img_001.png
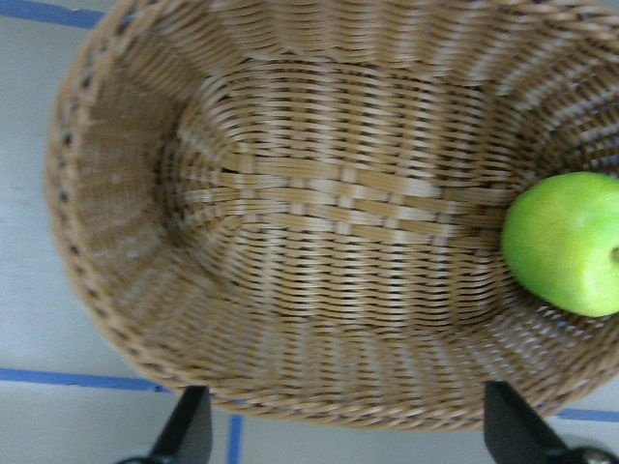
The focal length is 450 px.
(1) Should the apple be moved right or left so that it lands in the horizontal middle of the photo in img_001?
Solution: left
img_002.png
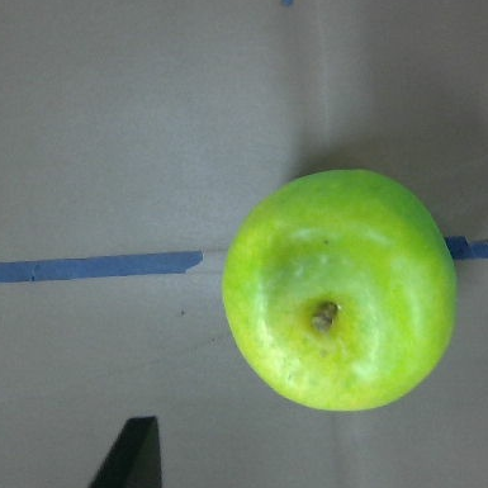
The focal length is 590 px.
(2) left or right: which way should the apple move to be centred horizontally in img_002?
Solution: left
